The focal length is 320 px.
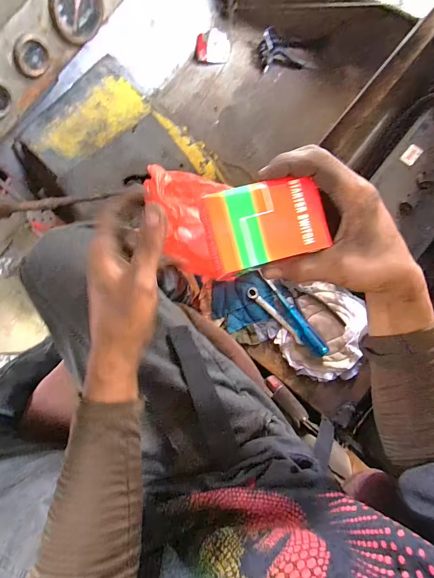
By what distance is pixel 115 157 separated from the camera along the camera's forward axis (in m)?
0.81

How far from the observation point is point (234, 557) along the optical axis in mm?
291

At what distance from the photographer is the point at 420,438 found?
0.31m

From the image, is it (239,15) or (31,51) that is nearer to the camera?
(31,51)

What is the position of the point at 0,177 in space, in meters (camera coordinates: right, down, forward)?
(-0.541, -0.279, 0.788)

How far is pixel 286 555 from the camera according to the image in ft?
0.85

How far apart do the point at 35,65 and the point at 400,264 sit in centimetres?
59.5

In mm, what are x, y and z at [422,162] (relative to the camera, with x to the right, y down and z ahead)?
(428, -264, 657)

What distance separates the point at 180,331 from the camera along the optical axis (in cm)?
38.7

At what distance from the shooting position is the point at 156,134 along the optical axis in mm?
827

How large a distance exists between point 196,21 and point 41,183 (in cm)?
66.0

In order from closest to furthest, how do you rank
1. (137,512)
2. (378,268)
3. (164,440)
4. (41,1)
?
1. (378,268)
2. (137,512)
3. (164,440)
4. (41,1)

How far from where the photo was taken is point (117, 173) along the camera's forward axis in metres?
0.80

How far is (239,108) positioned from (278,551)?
1.01 meters

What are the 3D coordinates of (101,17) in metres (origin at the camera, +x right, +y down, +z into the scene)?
(-0.194, -0.454, 0.527)

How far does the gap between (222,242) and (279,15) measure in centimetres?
99.7

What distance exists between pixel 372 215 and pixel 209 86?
2.952ft

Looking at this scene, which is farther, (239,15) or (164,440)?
(239,15)

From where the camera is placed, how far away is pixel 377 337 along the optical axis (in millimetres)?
313

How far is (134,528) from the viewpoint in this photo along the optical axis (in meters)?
0.29

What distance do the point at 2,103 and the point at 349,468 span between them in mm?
814

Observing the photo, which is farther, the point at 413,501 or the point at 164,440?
the point at 164,440

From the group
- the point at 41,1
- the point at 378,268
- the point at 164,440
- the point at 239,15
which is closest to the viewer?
the point at 378,268
